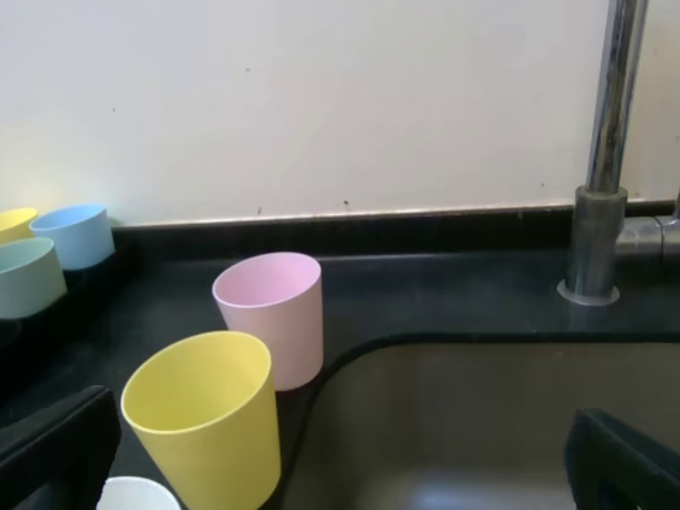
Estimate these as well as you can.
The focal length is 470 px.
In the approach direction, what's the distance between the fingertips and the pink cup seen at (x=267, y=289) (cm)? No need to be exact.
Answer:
24 cm
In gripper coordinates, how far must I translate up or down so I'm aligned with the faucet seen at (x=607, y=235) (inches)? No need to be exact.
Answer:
Down by 3 in
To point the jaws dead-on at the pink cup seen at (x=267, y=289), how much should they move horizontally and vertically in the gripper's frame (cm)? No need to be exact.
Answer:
Left by 6 cm; down by 12 cm
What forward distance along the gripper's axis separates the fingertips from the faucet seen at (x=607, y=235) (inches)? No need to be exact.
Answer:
10 in
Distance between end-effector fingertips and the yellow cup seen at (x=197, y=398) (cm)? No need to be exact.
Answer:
20 cm
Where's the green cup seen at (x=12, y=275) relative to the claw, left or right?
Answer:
Left
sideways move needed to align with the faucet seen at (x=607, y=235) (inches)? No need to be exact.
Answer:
Right by 8 in
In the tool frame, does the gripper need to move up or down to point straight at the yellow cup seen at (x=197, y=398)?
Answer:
Down
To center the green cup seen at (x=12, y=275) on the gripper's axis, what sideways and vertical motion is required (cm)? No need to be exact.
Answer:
Left by 28 cm; down by 12 cm
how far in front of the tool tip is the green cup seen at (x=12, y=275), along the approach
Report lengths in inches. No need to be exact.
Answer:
10 in
